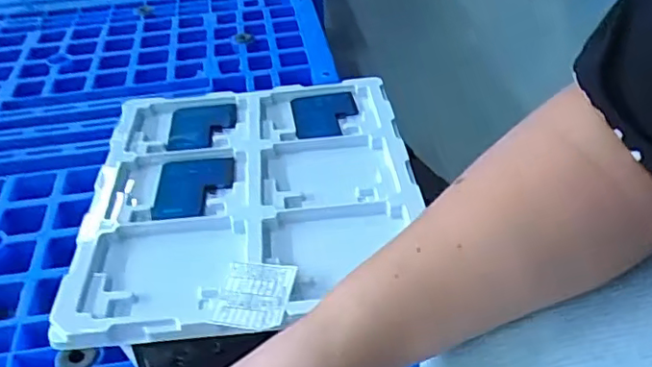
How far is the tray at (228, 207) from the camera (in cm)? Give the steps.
Edges: (76, 238), (424, 207)
True size ≈ 30.8 cm
Apparent size = √((424 − 76)² + (238 − 207)²) = 349 px
Focal length ≈ 610 px
Depth = focal length × true size / apparent size = 610 × 30.8 / 349 = 53.8 cm
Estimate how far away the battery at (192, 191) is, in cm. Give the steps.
Edges: (156, 190), (232, 184)
True size ≈ 6.8 cm
Apparent size = √((232 − 156)² + (190 − 184)²) = 76 px
Depth = focal length × true size / apparent size = 610 × 6.8 / 76 = 54.6 cm
